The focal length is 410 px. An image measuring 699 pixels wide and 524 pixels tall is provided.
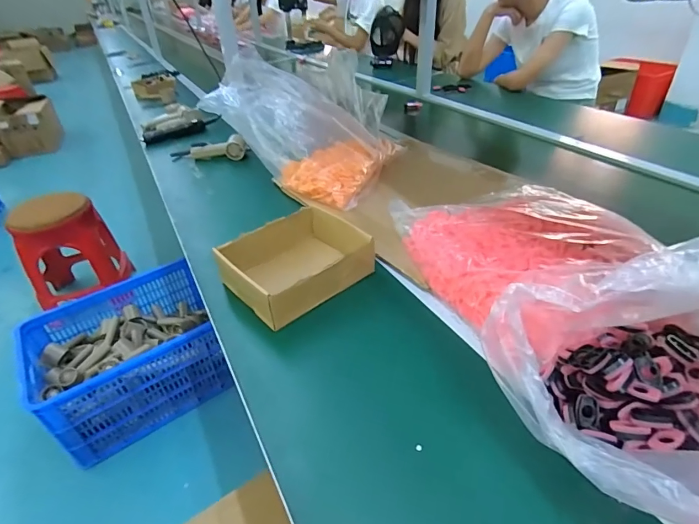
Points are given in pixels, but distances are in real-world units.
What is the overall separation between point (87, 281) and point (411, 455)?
6.616 ft

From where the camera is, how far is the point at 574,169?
2.105m

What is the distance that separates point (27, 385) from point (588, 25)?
2.144 metres

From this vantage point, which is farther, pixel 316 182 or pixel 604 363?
pixel 316 182

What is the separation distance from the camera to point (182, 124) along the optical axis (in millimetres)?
1308

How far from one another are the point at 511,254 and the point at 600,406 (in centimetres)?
22.5

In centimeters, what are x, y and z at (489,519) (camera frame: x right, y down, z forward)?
(13.0, 24.0, 38.0)

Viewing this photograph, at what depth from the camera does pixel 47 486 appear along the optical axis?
1168mm

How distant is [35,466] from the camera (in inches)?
48.52

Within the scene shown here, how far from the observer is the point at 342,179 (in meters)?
0.863

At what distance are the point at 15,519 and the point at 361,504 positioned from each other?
4.131 feet

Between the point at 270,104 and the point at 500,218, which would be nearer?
the point at 500,218

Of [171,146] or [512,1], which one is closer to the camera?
[171,146]

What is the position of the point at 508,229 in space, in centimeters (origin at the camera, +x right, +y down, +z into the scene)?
(24.3, -5.0, 62.5)

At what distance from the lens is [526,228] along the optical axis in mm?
620

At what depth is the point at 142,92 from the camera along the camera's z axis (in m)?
1.761

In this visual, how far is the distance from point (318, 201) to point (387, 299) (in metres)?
0.329

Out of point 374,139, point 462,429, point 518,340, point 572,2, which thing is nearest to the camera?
point 518,340

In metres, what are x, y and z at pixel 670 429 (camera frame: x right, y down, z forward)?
(0.303, 0.159, 0.389)

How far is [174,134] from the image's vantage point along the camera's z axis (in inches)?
50.77

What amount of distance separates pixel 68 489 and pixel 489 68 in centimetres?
218.3

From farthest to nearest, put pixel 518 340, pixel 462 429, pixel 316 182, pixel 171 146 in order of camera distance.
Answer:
1. pixel 171 146
2. pixel 316 182
3. pixel 462 429
4. pixel 518 340

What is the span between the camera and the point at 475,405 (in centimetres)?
45.4
